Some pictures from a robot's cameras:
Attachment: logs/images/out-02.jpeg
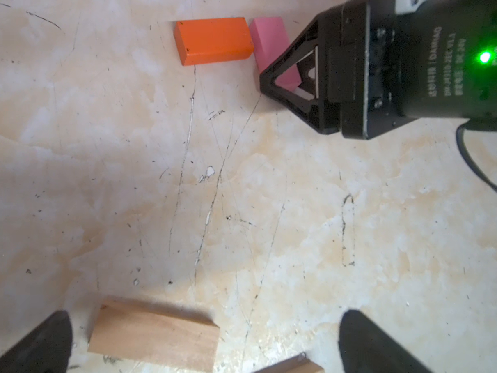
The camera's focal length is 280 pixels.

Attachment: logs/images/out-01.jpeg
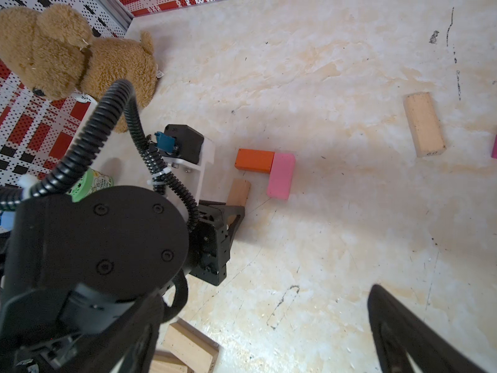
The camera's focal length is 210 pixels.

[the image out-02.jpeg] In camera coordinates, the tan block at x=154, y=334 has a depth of 162 mm.
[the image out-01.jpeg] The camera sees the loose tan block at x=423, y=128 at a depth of 236 mm.
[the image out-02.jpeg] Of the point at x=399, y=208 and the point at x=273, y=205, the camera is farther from the point at x=399, y=208.
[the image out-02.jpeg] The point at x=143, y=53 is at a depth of 199 mm.
